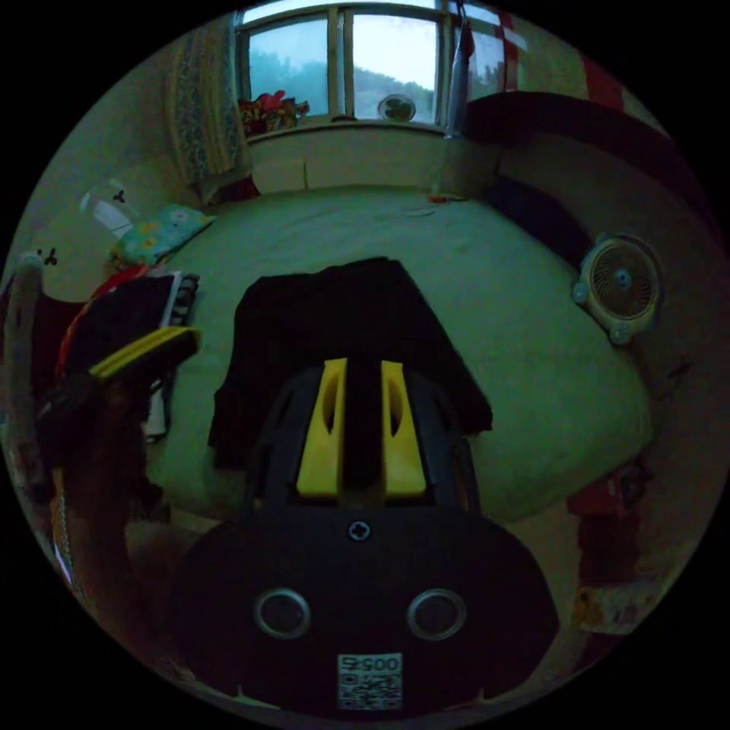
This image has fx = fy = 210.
* **pixel (338, 192) depth from viewpoint:** 1.21 meters
* **true distance pixel (338, 192) to pixel (202, 216):** 0.98 meters
* **less depth (pixel (202, 216) vs pixel (255, 267)):** pixel (255, 267)
* **Distance (pixel (274, 255), pixel (480, 471)):** 0.84 meters
